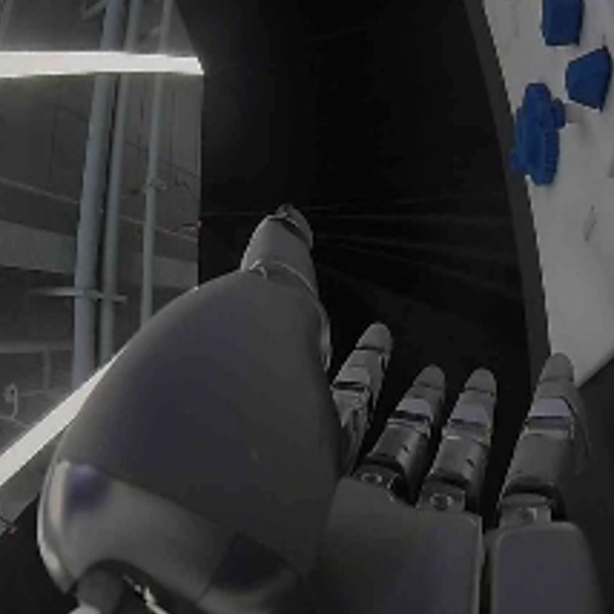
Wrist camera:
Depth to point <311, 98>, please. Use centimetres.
Approx. 145.2 centimetres

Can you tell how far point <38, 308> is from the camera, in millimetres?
Approx. 2038 millimetres

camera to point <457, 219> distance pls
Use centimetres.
Approx. 113.6 centimetres

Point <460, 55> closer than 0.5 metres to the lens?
No

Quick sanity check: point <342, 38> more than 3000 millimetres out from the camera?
No

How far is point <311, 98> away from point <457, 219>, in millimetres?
Approx. 713 millimetres

